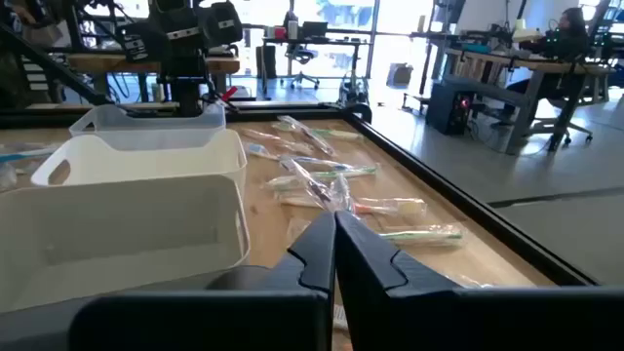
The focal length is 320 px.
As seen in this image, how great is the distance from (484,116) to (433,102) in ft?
1.855

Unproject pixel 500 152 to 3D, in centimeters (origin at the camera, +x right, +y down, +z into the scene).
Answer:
(188.8, -20.7, 313.1)

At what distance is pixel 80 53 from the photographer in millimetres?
1530

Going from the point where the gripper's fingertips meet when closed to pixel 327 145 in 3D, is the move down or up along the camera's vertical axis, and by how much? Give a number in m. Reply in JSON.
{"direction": "up", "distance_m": 0.071}

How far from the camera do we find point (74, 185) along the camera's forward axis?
278mm

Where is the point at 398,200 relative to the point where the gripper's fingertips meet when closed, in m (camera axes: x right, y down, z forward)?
(0.110, 0.018, 0.326)

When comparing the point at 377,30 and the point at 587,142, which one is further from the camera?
the point at 377,30

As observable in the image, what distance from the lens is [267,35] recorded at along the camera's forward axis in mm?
4135

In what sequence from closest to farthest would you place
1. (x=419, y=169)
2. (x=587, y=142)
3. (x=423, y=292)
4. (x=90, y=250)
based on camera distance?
(x=423, y=292) → (x=90, y=250) → (x=419, y=169) → (x=587, y=142)

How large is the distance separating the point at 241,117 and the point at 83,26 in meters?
1.575

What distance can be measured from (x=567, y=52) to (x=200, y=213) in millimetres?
3828

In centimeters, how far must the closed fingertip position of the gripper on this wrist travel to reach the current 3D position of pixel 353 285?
2.7

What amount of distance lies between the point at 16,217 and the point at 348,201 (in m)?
0.319

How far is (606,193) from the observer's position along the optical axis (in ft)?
8.045

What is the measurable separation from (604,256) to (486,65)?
2351 mm

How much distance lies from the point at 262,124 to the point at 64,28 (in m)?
1.543

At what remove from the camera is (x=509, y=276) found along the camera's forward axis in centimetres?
32.4

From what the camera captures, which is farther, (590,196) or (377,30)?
(377,30)

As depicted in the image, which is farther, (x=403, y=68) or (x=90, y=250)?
(x=403, y=68)

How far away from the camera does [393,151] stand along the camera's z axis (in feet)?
1.972

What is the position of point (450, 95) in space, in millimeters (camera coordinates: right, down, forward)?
(1517, -844, 3413)

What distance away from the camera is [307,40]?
4086mm

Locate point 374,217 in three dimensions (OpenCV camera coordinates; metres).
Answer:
(0.082, 0.056, 0.403)

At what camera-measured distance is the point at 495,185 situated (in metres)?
2.473

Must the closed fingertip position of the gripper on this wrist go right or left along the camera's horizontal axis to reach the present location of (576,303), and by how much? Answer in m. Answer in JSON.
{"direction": "right", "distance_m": 0.020}

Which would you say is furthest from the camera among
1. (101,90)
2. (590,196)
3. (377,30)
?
(377,30)

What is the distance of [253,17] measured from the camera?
410.0 centimetres
